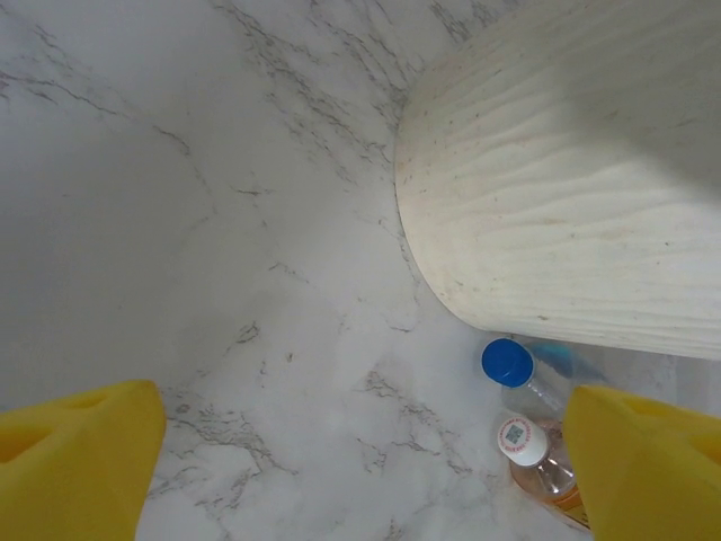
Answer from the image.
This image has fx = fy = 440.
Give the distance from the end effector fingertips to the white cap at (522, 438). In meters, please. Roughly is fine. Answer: About 0.26 meters
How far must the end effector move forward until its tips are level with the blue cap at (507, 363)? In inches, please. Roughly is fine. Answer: About 6 inches
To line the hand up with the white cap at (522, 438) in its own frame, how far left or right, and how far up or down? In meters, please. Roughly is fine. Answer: 0.11 meters to the right and 0.19 meters down
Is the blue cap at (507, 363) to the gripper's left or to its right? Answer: Right
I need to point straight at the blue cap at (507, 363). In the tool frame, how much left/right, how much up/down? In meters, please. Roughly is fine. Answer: 0.10 meters to the right and 0.13 meters down
